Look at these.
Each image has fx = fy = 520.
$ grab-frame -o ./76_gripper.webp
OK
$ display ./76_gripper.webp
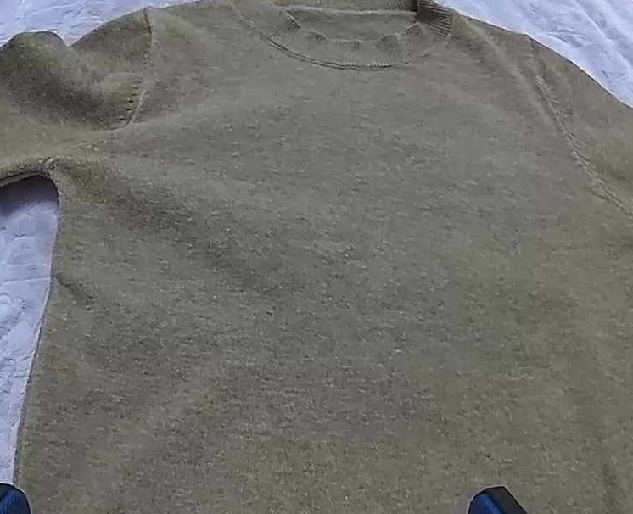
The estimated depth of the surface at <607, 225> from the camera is 34cm.
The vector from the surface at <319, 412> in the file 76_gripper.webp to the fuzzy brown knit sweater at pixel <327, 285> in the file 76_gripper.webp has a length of 7cm.
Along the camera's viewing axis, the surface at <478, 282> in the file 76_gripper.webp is 31cm out.
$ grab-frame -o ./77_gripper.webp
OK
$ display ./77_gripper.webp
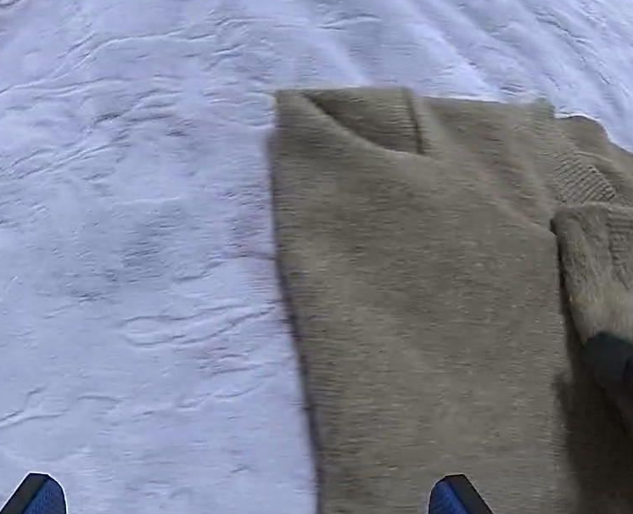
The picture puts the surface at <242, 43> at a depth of 22cm.
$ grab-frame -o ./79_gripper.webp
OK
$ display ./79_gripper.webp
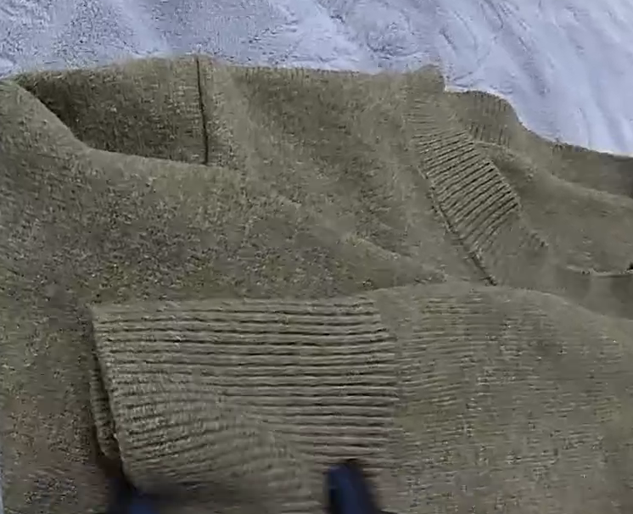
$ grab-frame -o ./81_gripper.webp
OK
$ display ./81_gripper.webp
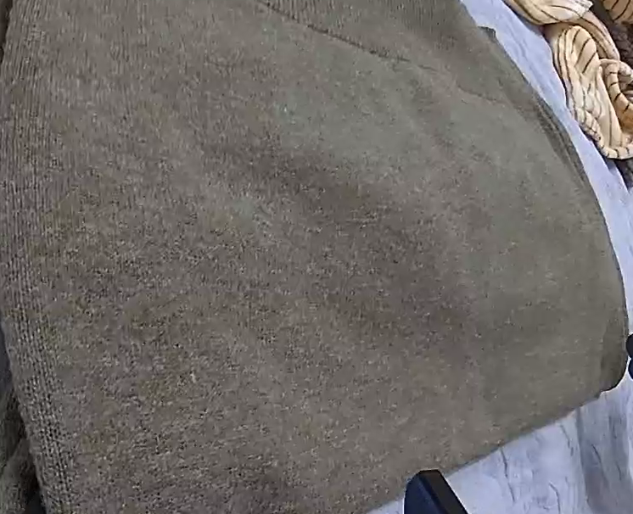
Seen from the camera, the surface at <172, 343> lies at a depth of 12cm.
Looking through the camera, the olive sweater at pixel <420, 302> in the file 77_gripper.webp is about 17cm away.
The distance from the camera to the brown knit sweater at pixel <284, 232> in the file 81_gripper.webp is 16cm.
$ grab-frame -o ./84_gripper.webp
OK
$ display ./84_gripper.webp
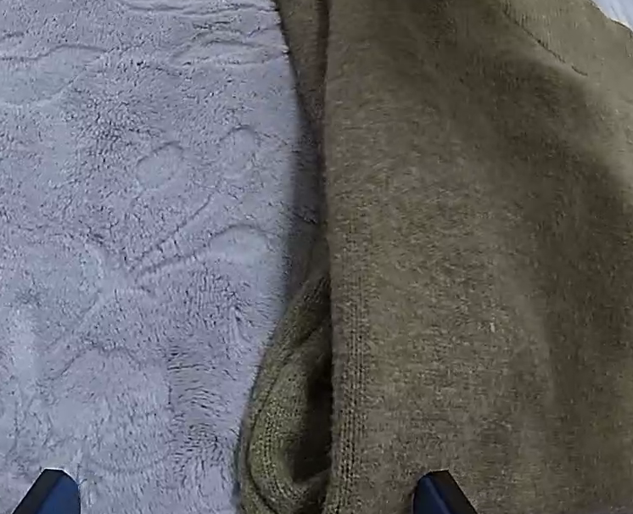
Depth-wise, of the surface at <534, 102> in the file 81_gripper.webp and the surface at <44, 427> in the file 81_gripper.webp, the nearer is the surface at <44, 427> in the file 81_gripper.webp.
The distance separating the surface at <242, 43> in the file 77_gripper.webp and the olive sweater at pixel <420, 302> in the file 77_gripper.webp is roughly 14cm.
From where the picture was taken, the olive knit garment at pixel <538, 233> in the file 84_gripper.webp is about 16cm away.
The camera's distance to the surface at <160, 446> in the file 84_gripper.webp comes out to 10cm.
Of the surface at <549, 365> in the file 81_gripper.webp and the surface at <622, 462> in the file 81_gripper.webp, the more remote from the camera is the surface at <622, 462> in the file 81_gripper.webp.
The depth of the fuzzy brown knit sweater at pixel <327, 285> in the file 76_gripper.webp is 30cm.
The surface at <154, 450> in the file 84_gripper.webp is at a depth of 10cm.
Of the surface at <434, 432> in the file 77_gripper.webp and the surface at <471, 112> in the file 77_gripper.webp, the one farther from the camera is the surface at <471, 112> in the file 77_gripper.webp.
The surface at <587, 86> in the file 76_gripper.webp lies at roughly 40cm from the camera.
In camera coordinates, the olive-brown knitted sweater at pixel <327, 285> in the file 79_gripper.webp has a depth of 13cm.
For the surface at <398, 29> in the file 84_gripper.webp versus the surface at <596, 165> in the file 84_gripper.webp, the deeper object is the surface at <596, 165> in the file 84_gripper.webp.
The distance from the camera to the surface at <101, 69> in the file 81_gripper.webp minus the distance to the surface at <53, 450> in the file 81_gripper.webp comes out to 4cm.
